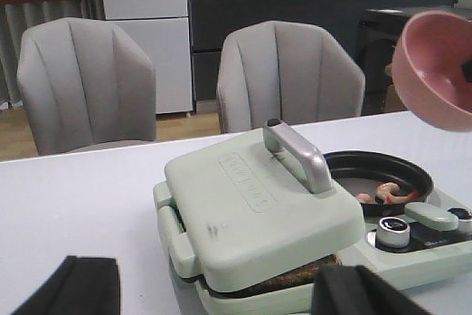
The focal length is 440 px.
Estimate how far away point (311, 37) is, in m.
1.448
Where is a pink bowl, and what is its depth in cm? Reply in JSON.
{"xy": [438, 40], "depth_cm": 46.1}
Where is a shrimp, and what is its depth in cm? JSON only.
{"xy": [386, 189], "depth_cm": 58.6}
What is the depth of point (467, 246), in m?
0.477
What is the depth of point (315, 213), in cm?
42.4
